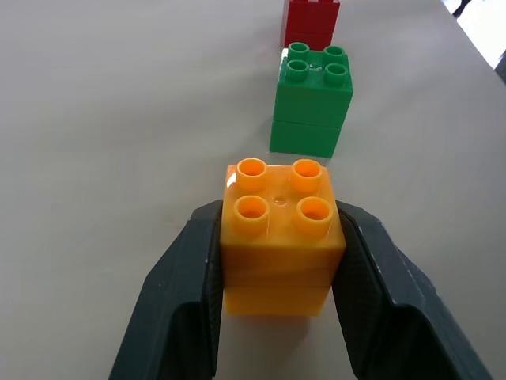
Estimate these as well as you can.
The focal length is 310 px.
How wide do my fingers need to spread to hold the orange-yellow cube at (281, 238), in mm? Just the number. 31
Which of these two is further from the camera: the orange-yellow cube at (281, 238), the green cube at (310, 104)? green cube
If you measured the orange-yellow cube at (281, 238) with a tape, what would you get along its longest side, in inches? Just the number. 1.8
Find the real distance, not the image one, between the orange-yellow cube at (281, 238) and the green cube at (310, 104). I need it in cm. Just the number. 8.2
